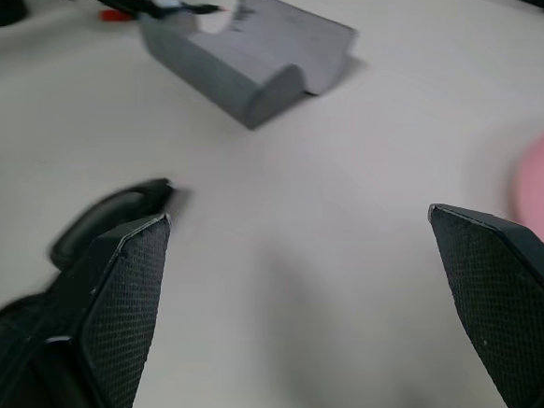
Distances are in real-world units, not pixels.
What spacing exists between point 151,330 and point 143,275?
1.3 cm

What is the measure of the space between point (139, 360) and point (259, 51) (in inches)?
12.17

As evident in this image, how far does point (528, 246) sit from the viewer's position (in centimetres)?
6.9

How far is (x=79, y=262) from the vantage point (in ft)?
0.215

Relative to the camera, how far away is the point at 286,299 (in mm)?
168

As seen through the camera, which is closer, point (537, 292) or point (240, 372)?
point (537, 292)

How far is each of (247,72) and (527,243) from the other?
266 mm

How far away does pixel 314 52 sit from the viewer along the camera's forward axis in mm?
309

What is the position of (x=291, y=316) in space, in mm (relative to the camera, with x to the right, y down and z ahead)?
(8, 49, 162)

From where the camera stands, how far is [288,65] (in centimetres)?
25.4

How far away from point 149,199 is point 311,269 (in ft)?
0.298

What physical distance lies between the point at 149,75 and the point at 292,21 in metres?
0.130

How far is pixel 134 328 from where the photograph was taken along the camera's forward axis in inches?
2.81

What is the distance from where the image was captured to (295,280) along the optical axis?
0.572ft

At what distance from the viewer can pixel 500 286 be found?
0.071m

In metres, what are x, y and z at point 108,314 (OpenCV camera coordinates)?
(-0.028, 0.019, 0.062)

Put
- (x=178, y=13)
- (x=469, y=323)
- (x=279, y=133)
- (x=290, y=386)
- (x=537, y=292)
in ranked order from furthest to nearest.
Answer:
(x=178, y=13)
(x=279, y=133)
(x=290, y=386)
(x=469, y=323)
(x=537, y=292)

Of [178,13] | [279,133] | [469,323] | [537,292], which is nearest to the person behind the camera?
[537,292]

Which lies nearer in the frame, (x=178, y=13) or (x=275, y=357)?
(x=275, y=357)

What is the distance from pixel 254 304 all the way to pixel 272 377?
0.033 metres

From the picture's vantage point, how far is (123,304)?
0.068 meters

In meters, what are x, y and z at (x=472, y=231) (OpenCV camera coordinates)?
(0.043, 0.006, 0.081)

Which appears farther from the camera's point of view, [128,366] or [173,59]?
[173,59]
